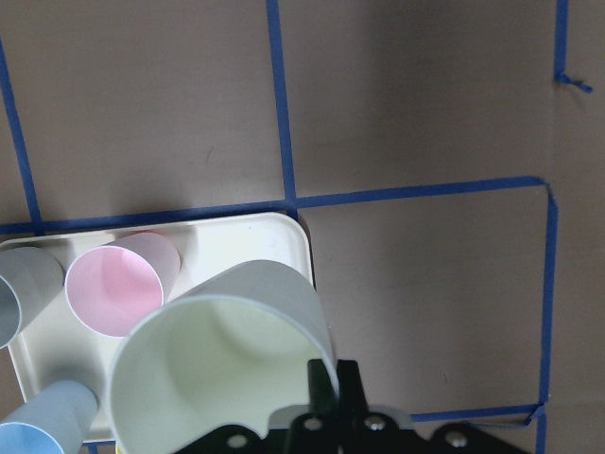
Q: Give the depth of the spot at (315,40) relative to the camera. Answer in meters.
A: The depth is 0.37 meters.
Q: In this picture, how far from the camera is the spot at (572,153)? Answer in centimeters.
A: 39 centimeters.
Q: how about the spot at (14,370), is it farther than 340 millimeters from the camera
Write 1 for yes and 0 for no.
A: 1
